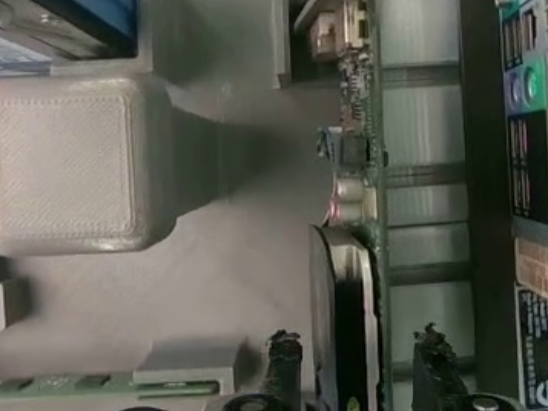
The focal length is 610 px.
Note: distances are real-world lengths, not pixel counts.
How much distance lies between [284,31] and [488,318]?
13.0 cm

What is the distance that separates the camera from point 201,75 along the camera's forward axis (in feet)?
0.769

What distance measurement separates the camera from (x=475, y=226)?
0.222 metres

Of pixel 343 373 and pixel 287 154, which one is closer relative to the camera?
pixel 343 373

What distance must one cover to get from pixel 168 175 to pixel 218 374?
131 mm

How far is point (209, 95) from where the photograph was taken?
23.5 centimetres

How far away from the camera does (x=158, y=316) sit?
243 millimetres

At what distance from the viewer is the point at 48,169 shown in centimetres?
9.8

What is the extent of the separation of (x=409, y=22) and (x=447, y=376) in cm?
15.2

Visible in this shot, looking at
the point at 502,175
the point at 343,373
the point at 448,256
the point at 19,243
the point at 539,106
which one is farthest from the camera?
the point at 448,256

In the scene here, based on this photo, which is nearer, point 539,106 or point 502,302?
point 539,106

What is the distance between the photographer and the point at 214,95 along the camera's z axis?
0.235 m

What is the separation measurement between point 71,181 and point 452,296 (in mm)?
181

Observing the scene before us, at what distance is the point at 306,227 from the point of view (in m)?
0.237

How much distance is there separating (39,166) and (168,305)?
152 millimetres

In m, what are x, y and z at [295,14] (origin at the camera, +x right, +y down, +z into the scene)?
(0.007, -0.064, 0.199)

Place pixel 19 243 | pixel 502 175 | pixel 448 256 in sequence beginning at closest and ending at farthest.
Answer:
pixel 19 243 < pixel 502 175 < pixel 448 256

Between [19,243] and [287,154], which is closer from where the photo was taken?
[19,243]

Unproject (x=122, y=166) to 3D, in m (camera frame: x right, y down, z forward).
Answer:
(-0.024, -0.006, 0.097)

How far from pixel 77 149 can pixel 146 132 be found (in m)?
0.011

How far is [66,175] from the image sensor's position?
98mm

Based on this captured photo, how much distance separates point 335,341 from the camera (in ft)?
0.536

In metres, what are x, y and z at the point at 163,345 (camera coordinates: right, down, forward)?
(-0.043, 0.055, 0.244)
